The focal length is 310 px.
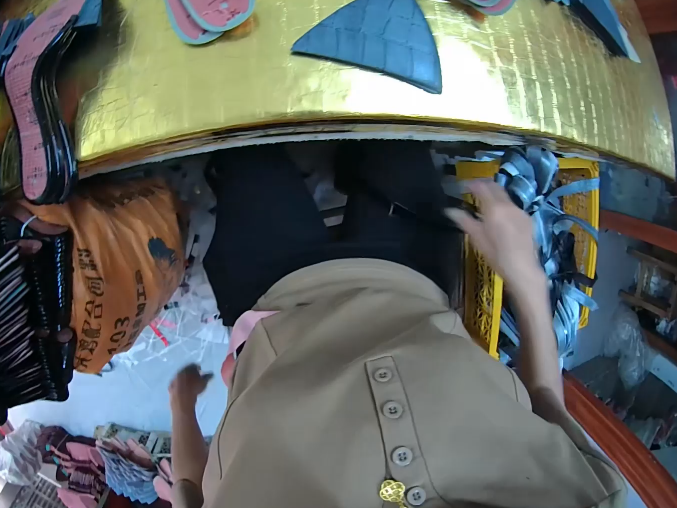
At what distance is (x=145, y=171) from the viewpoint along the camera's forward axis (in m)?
0.87

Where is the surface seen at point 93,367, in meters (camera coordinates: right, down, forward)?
(-0.502, 0.232, 0.453)

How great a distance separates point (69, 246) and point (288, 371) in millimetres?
435

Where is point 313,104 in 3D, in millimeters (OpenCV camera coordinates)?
(-19, -129, 242)

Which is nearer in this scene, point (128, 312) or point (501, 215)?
point (501, 215)

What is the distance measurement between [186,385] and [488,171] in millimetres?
637

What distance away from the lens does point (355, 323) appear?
260mm

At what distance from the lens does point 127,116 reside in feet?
0.71

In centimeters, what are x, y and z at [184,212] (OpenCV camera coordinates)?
(-50.5, -14.5, 92.4)

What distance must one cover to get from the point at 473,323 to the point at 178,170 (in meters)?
0.96

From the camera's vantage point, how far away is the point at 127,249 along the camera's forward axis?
19.15 inches

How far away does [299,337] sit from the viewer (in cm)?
26.0

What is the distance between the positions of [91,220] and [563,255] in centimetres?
94.4

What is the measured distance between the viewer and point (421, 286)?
0.36m

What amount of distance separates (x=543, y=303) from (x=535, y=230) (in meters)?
0.34

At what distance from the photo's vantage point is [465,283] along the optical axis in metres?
0.60

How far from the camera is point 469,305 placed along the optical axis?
1.982ft

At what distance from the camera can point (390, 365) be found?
0.627 ft

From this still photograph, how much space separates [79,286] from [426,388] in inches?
21.57
